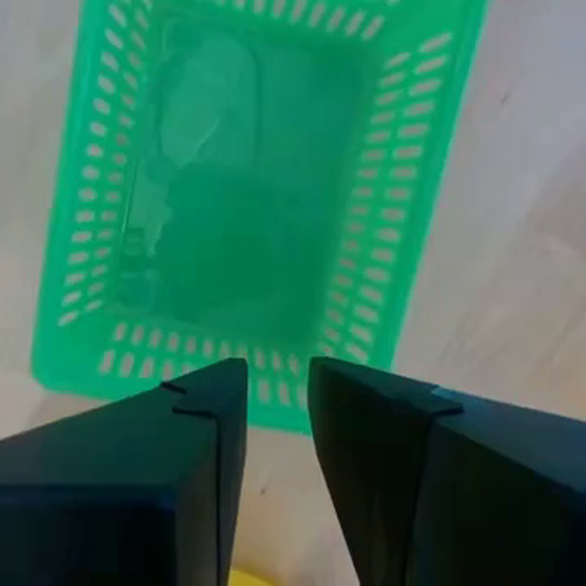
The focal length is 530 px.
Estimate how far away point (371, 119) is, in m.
0.204
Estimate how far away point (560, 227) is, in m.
0.221
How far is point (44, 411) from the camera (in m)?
0.221
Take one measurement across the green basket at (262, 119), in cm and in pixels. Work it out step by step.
Physical size ≈ 11.7 cm
Opposite edges: (59, 166), (429, 222)
Size in pixels = √((429 − 59)² + (222 − 166)²) = 374 px
